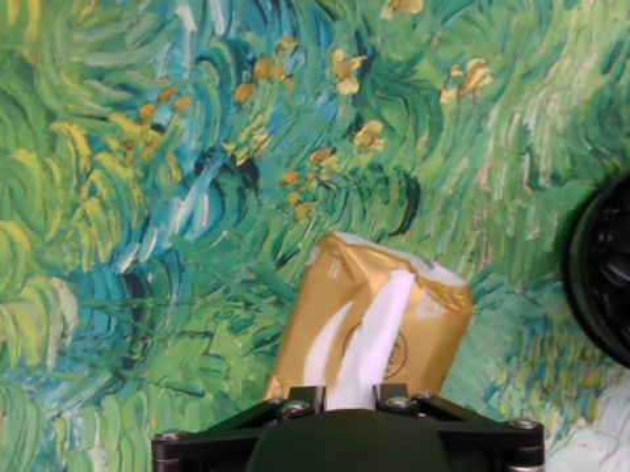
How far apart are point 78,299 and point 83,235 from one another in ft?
0.141

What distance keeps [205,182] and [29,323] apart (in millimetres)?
150

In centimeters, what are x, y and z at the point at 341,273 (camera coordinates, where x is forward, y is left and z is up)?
(33.5, -1.5, -2.1)

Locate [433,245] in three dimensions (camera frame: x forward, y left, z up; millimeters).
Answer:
(380, -77, -6)

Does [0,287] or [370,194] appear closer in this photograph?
[370,194]

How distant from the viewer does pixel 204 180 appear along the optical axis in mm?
405

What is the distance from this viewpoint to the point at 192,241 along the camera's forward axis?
15.78 inches

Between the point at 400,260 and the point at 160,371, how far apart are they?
0.178 m

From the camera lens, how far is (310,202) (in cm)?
39.3

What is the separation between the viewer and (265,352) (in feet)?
1.269

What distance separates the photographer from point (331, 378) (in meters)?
0.317

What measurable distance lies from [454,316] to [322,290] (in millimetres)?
76

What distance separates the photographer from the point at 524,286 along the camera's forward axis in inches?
14.56

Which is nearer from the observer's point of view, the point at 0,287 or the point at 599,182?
the point at 599,182

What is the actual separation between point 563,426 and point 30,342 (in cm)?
34.9

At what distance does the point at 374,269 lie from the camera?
0.326m

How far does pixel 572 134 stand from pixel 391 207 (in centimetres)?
12.6

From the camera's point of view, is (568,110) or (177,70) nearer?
(568,110)

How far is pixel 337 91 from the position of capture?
0.398 metres

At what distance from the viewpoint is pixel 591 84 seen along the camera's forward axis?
37.7 cm

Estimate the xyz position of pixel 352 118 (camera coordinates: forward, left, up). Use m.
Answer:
(0.395, -0.025, 0.078)
